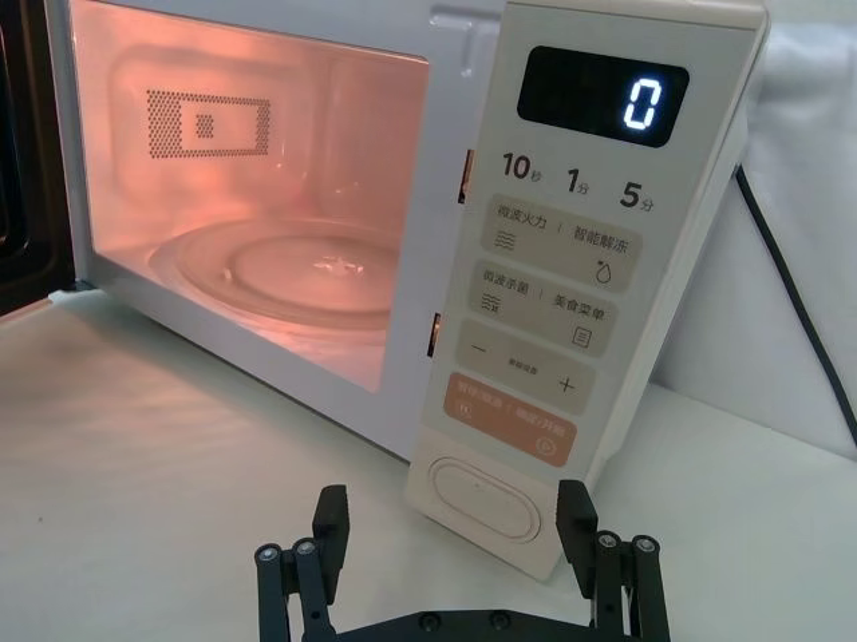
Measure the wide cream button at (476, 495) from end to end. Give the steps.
Physical size ~ 5.8 cm
Edges: (429, 469), (539, 530)
Size in the image = sqrt((539 - 429)**2 + (530 - 469)**2) = 126 px
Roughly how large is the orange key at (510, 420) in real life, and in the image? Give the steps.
Physical size ~ 5.9 cm
Edges: (445, 392), (570, 447)
Size in the image = sqrt((570 - 445)**2 + (447 - 392)**2) = 137 px
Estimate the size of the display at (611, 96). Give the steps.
Physical size ~ 5.3 cm
Edges: (523, 78), (680, 110)
Size in the image = sqrt((680 - 523)**2 + (110 - 78)**2) = 160 px
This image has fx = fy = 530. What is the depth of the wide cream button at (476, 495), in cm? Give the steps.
Depth = focal length * physical size / size in the image = 530 * 5.8 / 126 = 24.4 cm
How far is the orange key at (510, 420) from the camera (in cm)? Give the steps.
Depth = focal length * physical size / size in the image = 530 * 5.9 / 137 = 22.8 cm
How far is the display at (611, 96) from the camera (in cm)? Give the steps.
Depth = focal length * physical size / size in the image = 530 * 5.3 / 160 = 17.6 cm
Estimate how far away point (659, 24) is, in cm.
15.8
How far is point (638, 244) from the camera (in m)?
0.180
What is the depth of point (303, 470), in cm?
30.3
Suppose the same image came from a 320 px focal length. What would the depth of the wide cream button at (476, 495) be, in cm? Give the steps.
Depth = focal length * physical size / size in the image = 320 * 5.8 / 126 = 14.7 cm
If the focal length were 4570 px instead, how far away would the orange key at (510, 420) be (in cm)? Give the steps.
Depth = focal length * physical size / size in the image = 4570 * 5.9 / 137 = 196.8 cm
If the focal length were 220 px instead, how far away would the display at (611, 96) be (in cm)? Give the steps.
Depth = focal length * physical size / size in the image = 220 * 5.3 / 160 = 7.3 cm
